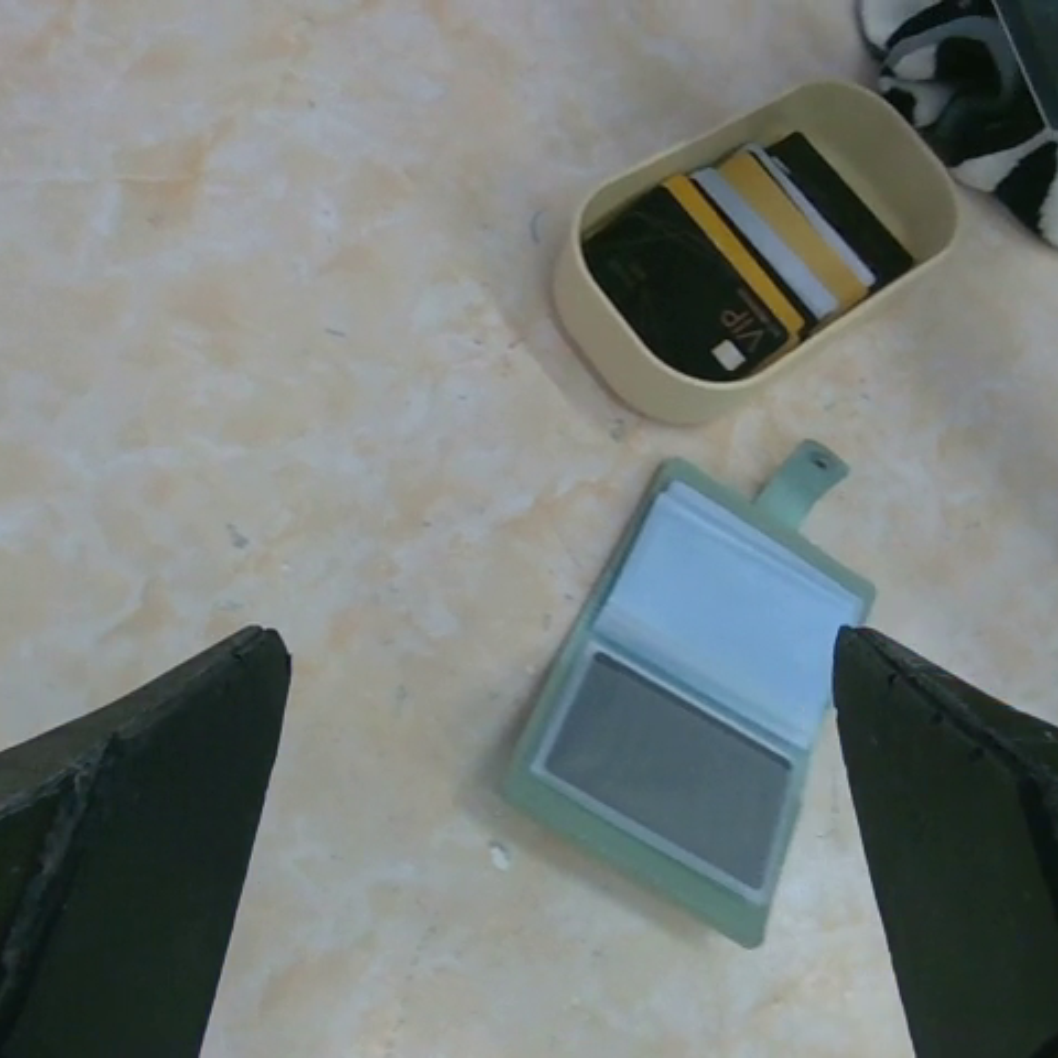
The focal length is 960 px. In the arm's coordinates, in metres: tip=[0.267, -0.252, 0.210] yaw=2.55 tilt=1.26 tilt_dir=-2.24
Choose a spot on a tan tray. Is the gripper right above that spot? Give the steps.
Tan tray: pixel (860, 133)
Where the gripper would land: (420, 796)
Error right in the image ≈ 0.184 m
Error up in the image ≈ 0.298 m
Image right, in the arm's axes = (cos(yaw), sin(yaw)) = (cos(2.55), sin(2.55)) = (-0.830, 0.558)
Image up, in the arm's axes = (-sin(yaw), cos(yaw)) = (-0.558, -0.830)
Move = error right * image right + error up * image up = 0.184 * (-0.830, 0.558) + 0.298 * (-0.558, -0.830) = (-0.319, -0.145) m
Goal = tip + move = (0.267, -0.252) + (-0.319, -0.145) = (-0.052, -0.397) m
Length of the move = sqrt((-0.319)^2 + (-0.145)^2) = 0.350 m
Lined up (within 0.02 m)? 0.350 >= 0.02, so no
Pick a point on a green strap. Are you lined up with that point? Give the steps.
Green strap: pixel (816, 468)
Where the gripper would land: (420, 796)
Error right in the image ≈ 0.144 m
Error up in the image ≈ 0.123 m
Image right, in the arm's axes = (cos(yaw), sin(yaw)) = (cos(2.55), sin(2.55)) = (-0.830, 0.558)
Image up, in the arm's axes = (-sin(yaw), cos(yaw)) = (-0.558, -0.830)
Move = error right * image right + error up * image up = 0.144 * (-0.830, 0.558) + 0.123 * (-0.558, -0.830) = (-0.188, -0.022) m
Goal = tip + move = (0.267, -0.252) + (-0.188, -0.022) = (0.079, -0.274) m
Length of the move = sqrt((-0.188)^2 + (-0.022)^2) = 0.189 m
Lined up (within 0.02 m)? 0.189 >= 0.02, so no
